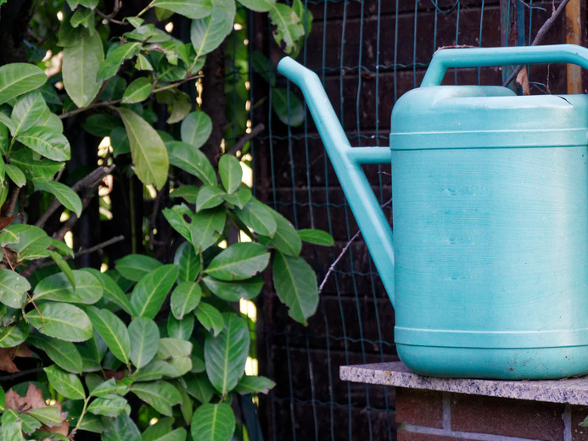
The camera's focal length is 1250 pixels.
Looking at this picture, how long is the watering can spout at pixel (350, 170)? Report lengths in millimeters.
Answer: 328 mm
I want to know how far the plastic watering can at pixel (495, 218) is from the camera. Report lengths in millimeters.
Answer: 1390 mm
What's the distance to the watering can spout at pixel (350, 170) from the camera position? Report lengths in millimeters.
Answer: 1522 mm
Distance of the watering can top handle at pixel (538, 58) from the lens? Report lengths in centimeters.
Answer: 142.3 cm
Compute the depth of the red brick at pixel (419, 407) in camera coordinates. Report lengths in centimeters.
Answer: 154.8 cm
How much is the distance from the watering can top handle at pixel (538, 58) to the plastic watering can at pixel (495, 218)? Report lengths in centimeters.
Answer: 19.3 cm
